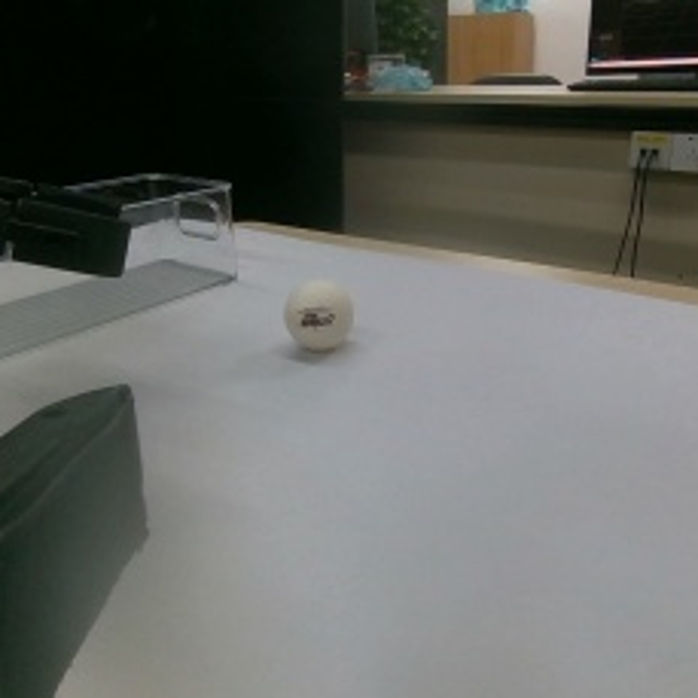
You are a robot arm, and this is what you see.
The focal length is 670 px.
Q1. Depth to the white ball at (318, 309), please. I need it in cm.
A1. approximately 36.6 cm

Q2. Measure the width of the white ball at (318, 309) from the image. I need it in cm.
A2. approximately 3.7 cm

